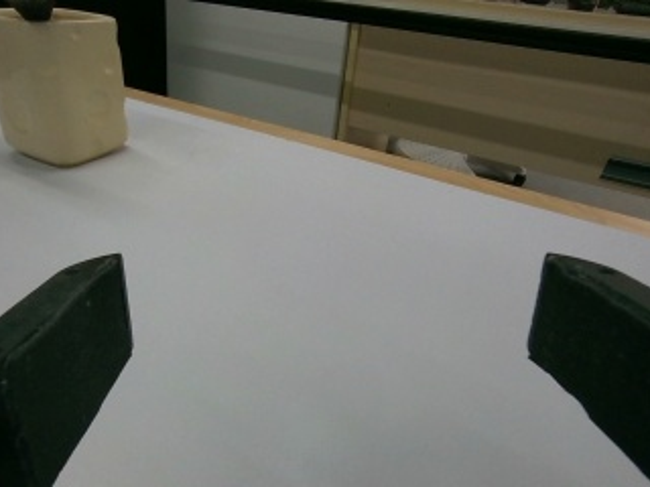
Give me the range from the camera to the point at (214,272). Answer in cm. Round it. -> 25 centimetres or so.
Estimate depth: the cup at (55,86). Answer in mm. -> Around 309 millimetres.
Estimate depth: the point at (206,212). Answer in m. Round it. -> 0.31 metres from the camera.
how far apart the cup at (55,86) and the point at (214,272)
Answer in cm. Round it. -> Roughly 20 centimetres.
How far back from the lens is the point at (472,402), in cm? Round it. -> Roughly 20 centimetres from the viewpoint.
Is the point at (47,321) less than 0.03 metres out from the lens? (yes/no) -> No
